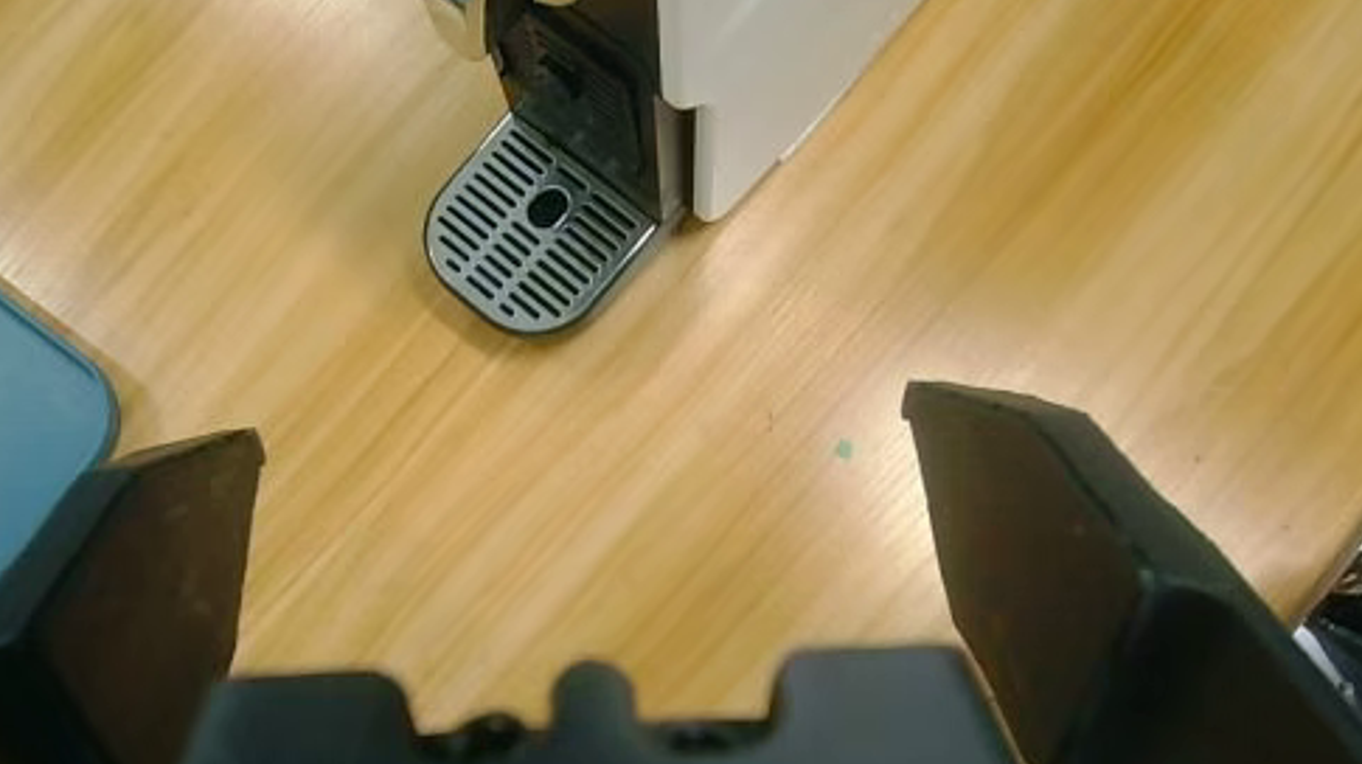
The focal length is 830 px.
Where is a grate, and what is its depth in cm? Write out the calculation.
Location: (529, 237)
Edge pixels: (452, 177), (605, 297)
Size in pixels = √((605 − 452)² + (297 − 177)²) = 194 px
Actual size ≈ 8.4 cm
Depth = focal length × actual size / size in pixels = 830 × 8.4 / 194 = 35.9 cm
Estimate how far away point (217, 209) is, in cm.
39.3
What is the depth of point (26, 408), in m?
0.386
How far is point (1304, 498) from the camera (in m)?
0.321
